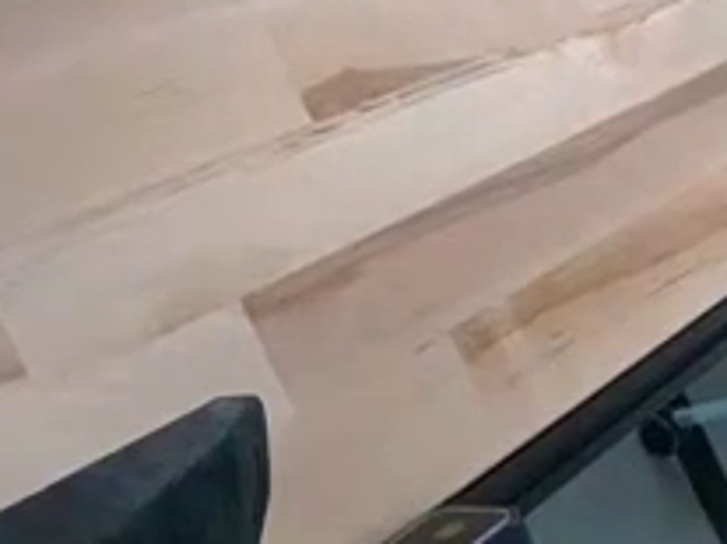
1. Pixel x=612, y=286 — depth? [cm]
Pixel x=612, y=286 sits about 47.0 centimetres away.
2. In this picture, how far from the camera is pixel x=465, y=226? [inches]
Approximately 17.2 inches.
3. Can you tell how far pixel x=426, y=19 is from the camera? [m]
The camera is 0.451 metres from pixel x=426, y=19.
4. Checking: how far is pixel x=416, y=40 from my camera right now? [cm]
Its depth is about 44.5 centimetres.
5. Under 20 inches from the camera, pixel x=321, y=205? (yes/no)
yes
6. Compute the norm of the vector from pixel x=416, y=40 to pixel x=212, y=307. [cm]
I'd say 14.0 centimetres.
